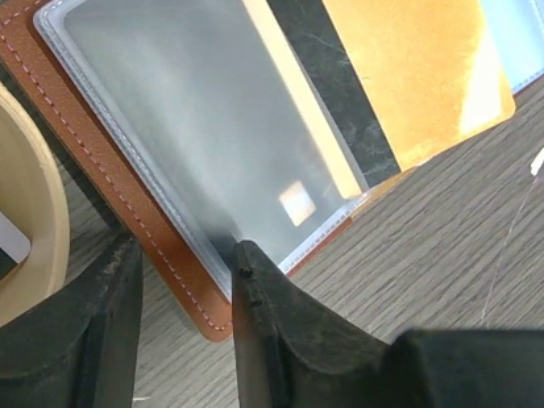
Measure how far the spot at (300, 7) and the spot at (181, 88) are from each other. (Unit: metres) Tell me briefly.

Best guess: 0.038 meters.

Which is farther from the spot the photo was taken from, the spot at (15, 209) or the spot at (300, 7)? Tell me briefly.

The spot at (300, 7) is deeper.

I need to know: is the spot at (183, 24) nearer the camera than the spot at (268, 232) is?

Yep.

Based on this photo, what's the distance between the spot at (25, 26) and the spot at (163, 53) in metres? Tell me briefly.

I get 0.033 meters.

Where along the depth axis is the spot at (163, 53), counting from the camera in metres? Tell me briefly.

About 0.137 meters from the camera.

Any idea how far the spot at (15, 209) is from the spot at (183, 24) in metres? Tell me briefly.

approx 0.061 meters

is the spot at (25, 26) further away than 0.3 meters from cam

Nope.

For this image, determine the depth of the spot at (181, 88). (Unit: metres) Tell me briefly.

About 0.141 meters.

